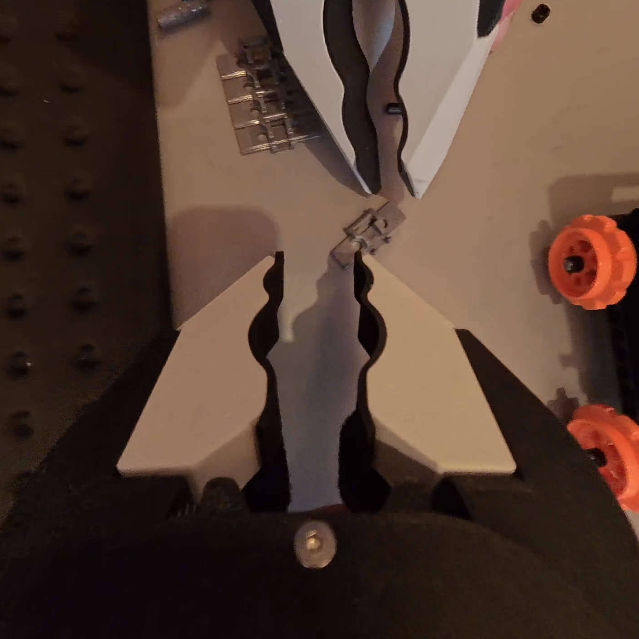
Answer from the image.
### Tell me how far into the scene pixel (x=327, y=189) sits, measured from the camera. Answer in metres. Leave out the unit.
0.167

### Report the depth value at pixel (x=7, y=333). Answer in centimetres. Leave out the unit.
13.5

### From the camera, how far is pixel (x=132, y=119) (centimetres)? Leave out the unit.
14.5

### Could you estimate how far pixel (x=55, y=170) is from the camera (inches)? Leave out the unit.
5.4

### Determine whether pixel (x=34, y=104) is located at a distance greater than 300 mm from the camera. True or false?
false

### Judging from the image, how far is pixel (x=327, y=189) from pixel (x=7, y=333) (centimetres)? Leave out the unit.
14.0

